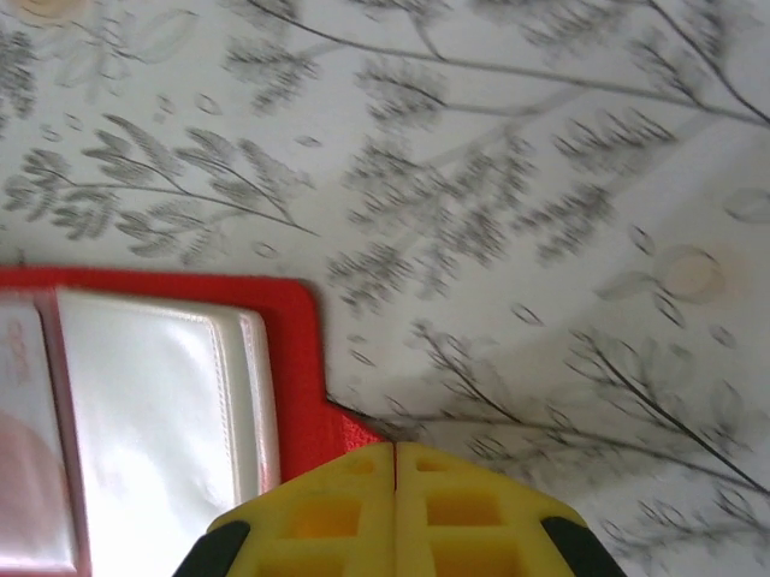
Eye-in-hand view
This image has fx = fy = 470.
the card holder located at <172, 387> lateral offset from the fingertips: Left: 0.056 m.
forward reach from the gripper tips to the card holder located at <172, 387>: 0.028 m.
